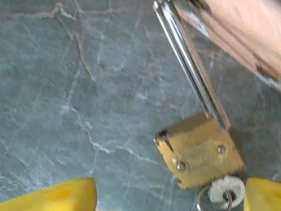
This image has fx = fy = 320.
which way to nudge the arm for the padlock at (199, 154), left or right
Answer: Right.
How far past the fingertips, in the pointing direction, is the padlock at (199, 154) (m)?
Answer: 0.032 metres.
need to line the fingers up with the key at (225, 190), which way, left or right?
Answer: Right.
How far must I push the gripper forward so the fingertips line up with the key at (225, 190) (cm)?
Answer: 3.2 centimetres.
